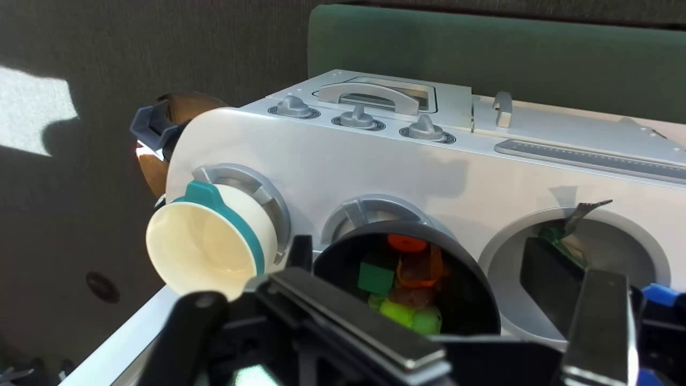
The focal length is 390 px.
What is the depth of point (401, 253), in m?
0.376
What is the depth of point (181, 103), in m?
1.070
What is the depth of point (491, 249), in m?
0.391
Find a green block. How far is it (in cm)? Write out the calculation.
Position in the image: (375, 279)
Edge pixels: (359, 274), (392, 284)
Span in the image = √((392 − 359)² + (284 − 274)²) = 34 px
Physical span ≈ 3.4 cm
Distance from the camera = focal length × physical span / span in the image = 390 × 3.4 / 34 = 39.0 cm
